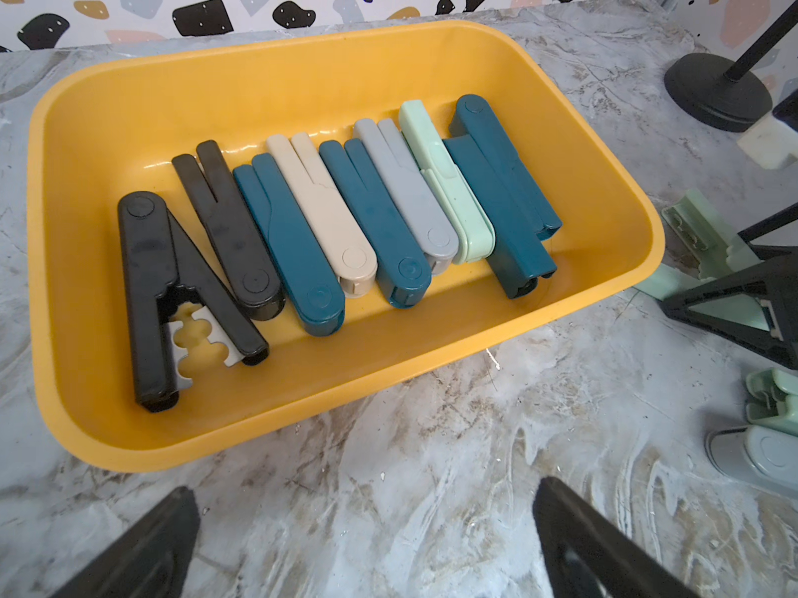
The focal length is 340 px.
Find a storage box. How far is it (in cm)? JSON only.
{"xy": [130, 113], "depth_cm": 23.0}
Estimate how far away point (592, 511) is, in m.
0.078
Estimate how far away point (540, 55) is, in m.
0.399
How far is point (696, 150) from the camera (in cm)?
35.8
